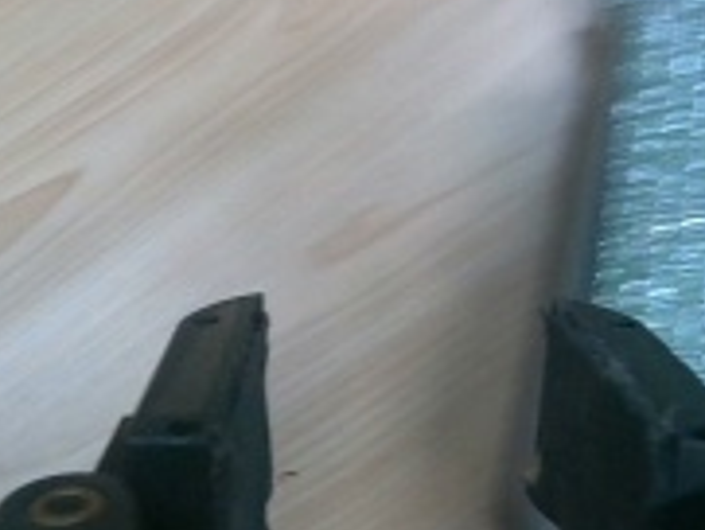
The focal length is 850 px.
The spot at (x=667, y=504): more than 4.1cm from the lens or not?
yes
